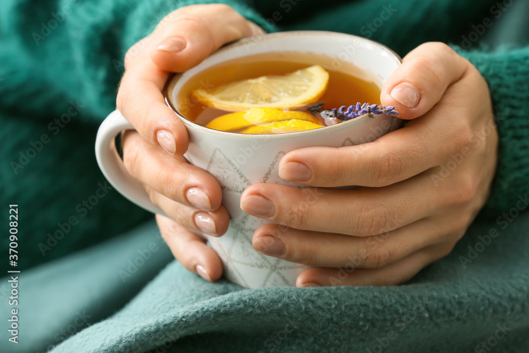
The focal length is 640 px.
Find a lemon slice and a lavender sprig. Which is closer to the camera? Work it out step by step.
Lemon slice: at (269, 90), depth ≈ 28.5 cm
Lavender sprig: at (354, 111), depth ≈ 24.3 cm
Depths: 24.3 < 28.5
Closer: lavender sprig
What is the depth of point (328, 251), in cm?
25.3
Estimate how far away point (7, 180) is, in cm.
41.5
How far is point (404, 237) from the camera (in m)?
0.264
